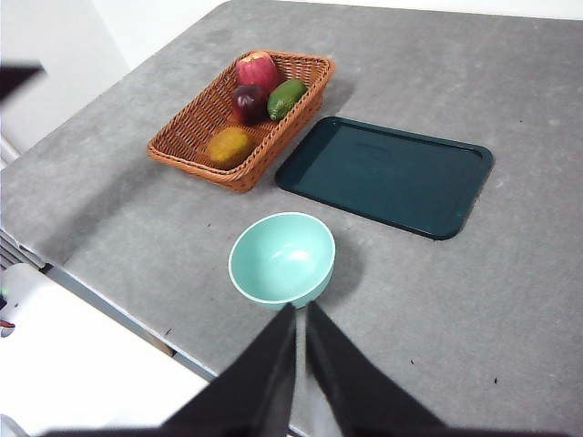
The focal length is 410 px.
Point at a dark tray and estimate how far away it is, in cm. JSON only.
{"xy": [414, 182], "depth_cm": 54.4}
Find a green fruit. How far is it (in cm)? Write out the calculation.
Location: (290, 91)
Edge pixels: (269, 114), (299, 80)
Apparent span = sqrt((299 - 269)^2 + (114 - 80)^2) = 45 px
Real span ≈ 7.3 cm
Distance from the camera = focal length * real span / apparent span = 410 * 7.3 / 45 = 66.5 cm
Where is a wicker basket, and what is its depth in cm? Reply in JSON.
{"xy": [178, 146], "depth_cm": 66.0}
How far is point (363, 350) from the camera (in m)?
0.419
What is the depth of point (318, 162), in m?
0.610
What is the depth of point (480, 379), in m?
0.379
